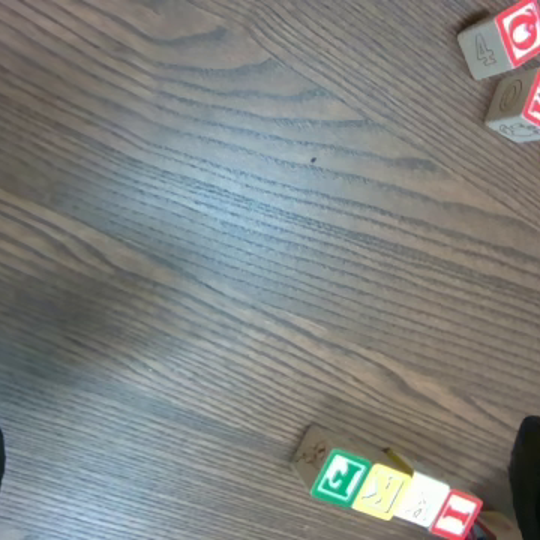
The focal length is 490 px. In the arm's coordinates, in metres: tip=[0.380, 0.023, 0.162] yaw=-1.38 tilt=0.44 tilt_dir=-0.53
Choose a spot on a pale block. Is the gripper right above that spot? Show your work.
Pale block: at (530, 107)
Where the gripper would land: (152, 295)
Offset right in the image ≈ 0.208 m
Offset up in the image ≈ 0.105 m
Image right, in the arm's axes = (cos(yaw), sin(yaw)) = (cos(-1.38), sin(-1.38)) = (0.190, -0.982)
Image up, in the arm's axes = (-sin(yaw), cos(yaw)) = (0.982, 0.190)
Move = offset right × image right + offset up × image up = 0.208 × (0.190, -0.982) + 0.105 × (0.982, 0.190) = (0.143, -0.184) m
Goal = tip + move = (0.380, 0.023) + (0.143, -0.184) = (0.523, -0.161) m
Length of the move = √(0.143² + (-0.184)²) = 0.233 m
Lined up (within 0.02 m)? 0.233 ≥ 0.02, so no
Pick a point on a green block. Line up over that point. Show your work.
Green block: at (344, 473)
Where the gripper would land: (152, 295)
Offset right in the image ≈ 0.101 m
Offset up in the image ≈ -0.101 m
Image right, in the arm's axes = (cos(yaw), sin(yaw)) = (cos(-1.38), sin(-1.38)) = (0.190, -0.982)
Image up, in the arm's axes = (-sin(yaw), cos(yaw)) = (0.982, 0.190)
Move = offset right × image right + offset up × image up = 0.101 × (0.190, -0.982) + (-0.101) × (0.982, 0.190) = (-0.080, -0.118) m
Goal = tip + move = (0.380, 0.023) + (-0.080, -0.118) = (0.300, -0.095) m
Length of the move = √((-0.080)² + (-0.118)²) = 0.143 m
Lined up already (within 0.02 m)? 0.143 ≥ 0.02, so no
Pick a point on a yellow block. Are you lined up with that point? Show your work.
Yellow block: at (387, 482)
Where the gripper would land: (152, 295)
Offset right in the image ≈ 0.129 m
Offset up in the image ≈ -0.111 m
Image right, in the arm's axes = (cos(yaw), sin(yaw)) = (cos(-1.38), sin(-1.38)) = (0.190, -0.982)
Image up, in the arm's axes = (-sin(yaw), cos(yaw)) = (0.982, 0.190)
Move = offset right × image right + offset up × image up = 0.129 × (0.190, -0.982) + (-0.111) × (0.982, 0.190) = (-0.084, -0.148) m
Goal = tip + move = (0.380, 0.023) + (-0.084, -0.148) = (0.296, -0.125) m
Length of the move = √((-0.084)² + (-0.148)²) = 0.170 m
Lined up (within 0.02 m)? 0.170 ≥ 0.02, so no
